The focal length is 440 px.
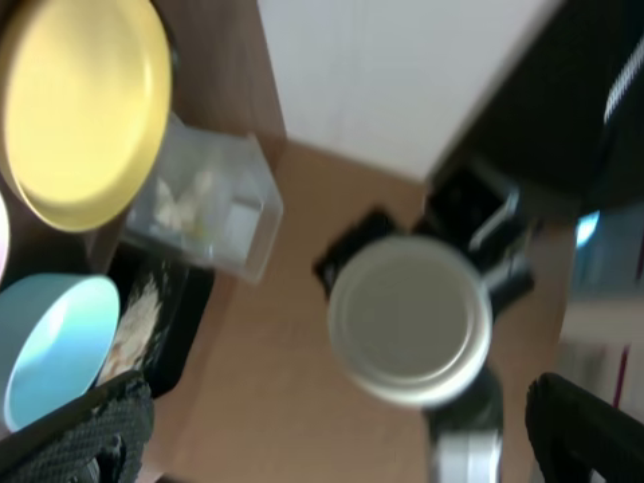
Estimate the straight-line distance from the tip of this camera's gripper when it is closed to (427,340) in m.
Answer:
0.074

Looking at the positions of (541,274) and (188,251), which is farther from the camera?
(541,274)

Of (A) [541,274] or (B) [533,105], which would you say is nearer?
(B) [533,105]

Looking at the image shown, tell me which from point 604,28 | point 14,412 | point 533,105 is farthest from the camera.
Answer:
point 533,105

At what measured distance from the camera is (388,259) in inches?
6.60

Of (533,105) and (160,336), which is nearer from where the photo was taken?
(160,336)

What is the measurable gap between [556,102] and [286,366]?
2.400 feet

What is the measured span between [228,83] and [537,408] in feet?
1.982

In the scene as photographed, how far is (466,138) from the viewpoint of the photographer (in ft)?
2.752

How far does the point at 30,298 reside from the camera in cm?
30.0

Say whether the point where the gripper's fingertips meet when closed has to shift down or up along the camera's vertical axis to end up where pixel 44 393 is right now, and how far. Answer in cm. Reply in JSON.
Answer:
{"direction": "down", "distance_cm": 8.8}

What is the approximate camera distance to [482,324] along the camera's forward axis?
15.7 centimetres

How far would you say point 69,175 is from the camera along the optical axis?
0.342 metres

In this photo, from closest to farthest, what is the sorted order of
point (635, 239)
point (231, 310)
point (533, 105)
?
point (533, 105) → point (231, 310) → point (635, 239)

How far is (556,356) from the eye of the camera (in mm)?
962

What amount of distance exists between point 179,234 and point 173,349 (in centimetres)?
21.0

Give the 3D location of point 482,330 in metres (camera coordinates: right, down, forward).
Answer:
(0.058, 0.032, 0.156)

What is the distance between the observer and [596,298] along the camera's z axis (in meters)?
2.659

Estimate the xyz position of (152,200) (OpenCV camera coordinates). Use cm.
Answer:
(-17.9, -4.3, 46.4)

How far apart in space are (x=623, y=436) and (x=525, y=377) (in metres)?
1.015

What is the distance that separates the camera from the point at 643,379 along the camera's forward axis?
2.461 metres

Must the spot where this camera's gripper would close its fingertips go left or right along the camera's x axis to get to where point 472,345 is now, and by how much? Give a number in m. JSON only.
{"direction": "right", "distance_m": 0.053}

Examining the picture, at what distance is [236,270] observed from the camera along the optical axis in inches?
26.96

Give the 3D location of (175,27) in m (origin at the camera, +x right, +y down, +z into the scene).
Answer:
(-0.144, -0.210, 0.430)

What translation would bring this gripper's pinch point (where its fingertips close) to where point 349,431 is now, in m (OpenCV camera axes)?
(0.058, 0.380, 0.850)

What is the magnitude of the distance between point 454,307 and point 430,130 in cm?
74.6

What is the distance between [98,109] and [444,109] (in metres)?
0.581
